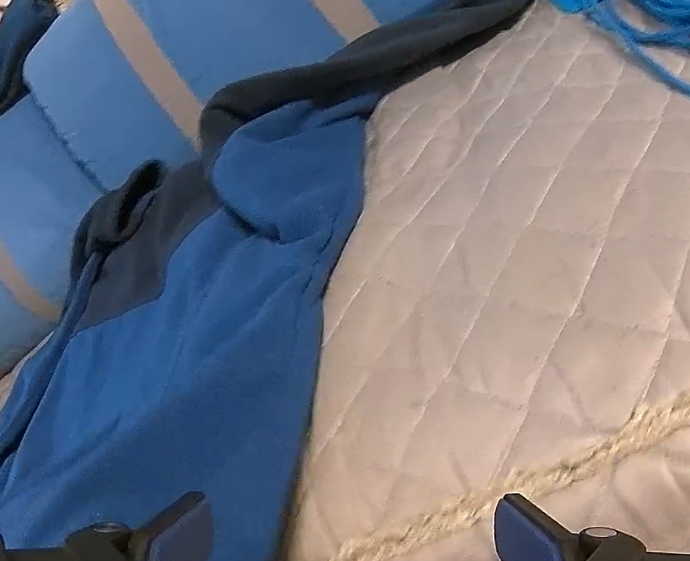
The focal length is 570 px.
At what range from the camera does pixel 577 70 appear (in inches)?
14.12

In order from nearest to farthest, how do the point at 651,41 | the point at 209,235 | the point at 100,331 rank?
the point at 651,41 → the point at 209,235 → the point at 100,331

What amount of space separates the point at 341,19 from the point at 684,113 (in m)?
0.384

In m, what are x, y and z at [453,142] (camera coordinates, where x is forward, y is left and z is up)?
(0.392, -0.073, 0.095)

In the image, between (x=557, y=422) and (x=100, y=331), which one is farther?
(x=100, y=331)

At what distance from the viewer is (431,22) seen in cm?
46.8

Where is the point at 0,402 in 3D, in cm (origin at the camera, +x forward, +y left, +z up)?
(78.2, 53.1, -16.8)

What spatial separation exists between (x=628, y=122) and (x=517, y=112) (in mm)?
88

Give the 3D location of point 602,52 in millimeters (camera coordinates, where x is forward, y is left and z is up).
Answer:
(357, -173, 162)

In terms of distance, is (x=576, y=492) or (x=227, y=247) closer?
(x=576, y=492)

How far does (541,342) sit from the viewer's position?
0.777ft

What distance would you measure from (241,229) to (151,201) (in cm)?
23.6

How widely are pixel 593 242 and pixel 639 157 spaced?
6.1 cm

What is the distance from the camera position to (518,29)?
46.0 centimetres

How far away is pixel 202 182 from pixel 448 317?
12.81 inches

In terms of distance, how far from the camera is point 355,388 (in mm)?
289

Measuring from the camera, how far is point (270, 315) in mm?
321

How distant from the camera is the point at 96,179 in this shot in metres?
0.689

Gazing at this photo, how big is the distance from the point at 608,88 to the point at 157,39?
0.462m

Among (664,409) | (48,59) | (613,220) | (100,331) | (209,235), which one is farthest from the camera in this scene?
(48,59)

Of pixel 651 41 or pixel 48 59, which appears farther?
pixel 48 59

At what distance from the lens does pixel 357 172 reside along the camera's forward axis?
415 millimetres

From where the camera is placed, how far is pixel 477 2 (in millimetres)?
467
